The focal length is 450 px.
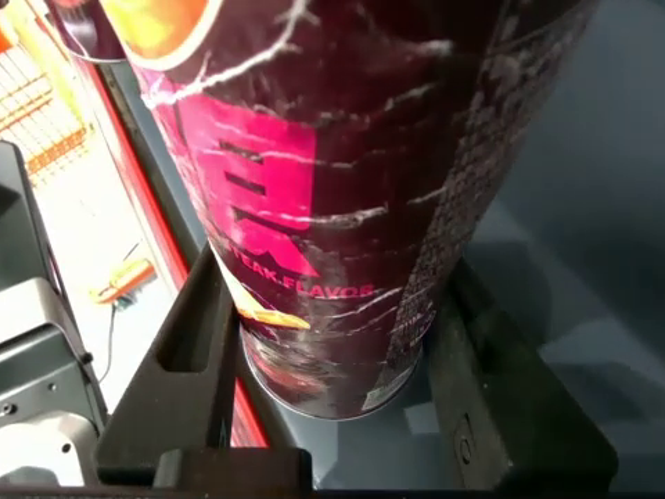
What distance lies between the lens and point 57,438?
0.314 m

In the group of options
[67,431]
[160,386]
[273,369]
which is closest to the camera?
[160,386]

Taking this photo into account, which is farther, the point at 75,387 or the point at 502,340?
the point at 75,387

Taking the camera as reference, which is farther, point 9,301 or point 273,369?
point 9,301

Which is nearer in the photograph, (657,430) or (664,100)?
(657,430)

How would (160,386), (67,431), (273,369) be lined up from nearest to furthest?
(160,386) → (273,369) → (67,431)

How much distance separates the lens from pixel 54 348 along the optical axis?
361 mm

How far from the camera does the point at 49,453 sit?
30.9cm

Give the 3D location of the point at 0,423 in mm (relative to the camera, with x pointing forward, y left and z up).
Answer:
(331, 259, -136)

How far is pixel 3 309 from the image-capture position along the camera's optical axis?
361 mm

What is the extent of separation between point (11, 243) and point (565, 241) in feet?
1.485

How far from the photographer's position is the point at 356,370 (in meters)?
0.101

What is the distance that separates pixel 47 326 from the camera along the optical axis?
0.362 metres

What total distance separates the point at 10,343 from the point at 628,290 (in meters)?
0.419

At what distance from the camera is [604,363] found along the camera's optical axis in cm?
17.8

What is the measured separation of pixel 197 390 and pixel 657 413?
6.57 inches

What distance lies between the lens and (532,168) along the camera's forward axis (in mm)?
224

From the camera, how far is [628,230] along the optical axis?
20.3 centimetres

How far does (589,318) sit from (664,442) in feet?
0.154

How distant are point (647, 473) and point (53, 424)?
1.170 ft

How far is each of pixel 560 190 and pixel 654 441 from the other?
0.107 meters

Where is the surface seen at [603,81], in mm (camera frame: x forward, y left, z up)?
(243, -138, 87)

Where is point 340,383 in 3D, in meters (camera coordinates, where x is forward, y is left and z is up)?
(0.106, -0.002, -0.031)
